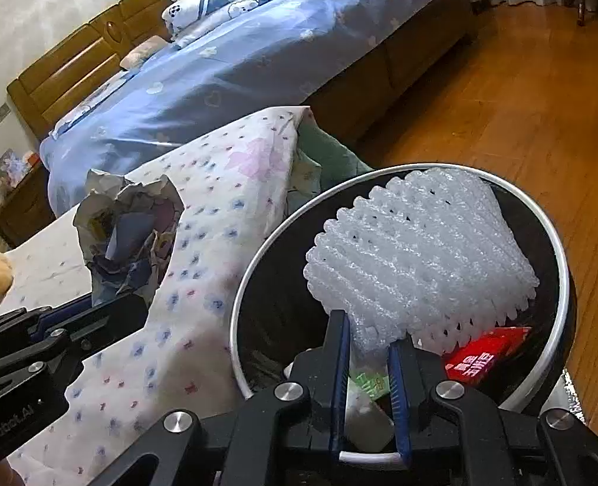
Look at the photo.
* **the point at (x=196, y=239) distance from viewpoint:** 10.8 in.
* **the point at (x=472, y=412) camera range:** 2.6 in.
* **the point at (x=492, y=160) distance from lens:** 33.6 in.
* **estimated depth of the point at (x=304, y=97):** 33.8 in.
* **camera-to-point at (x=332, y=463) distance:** 2.6 in.
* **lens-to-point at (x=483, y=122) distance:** 38.3 in.
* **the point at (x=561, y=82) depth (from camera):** 37.3 in.
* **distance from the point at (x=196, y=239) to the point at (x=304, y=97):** 27.3 in.
